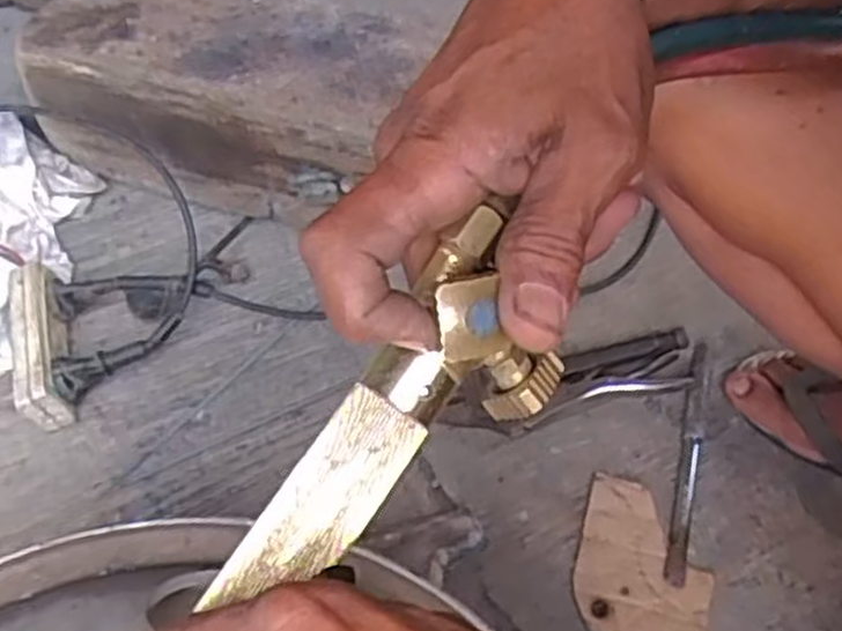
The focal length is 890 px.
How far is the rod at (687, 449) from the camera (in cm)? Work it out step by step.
Opposite edges: (703, 343), (673, 586)
True span ≈ 18.3 cm
Apparent span = √((703 − 673)² + (586 − 343)²) = 245 px
Distance from the camera = focal length × true span ÷ apparent span = 890 × 18.3 ÷ 245 = 66.5 cm
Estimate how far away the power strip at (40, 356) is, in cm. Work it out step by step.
Opposite edges: (30, 262), (46, 431)
True span ≈ 13.1 cm
Apparent span = √((46 − 30)² + (431 − 262)²) = 170 px
Distance from the camera = focal length × true span ÷ apparent span = 890 × 13.1 ÷ 170 = 68.6 cm
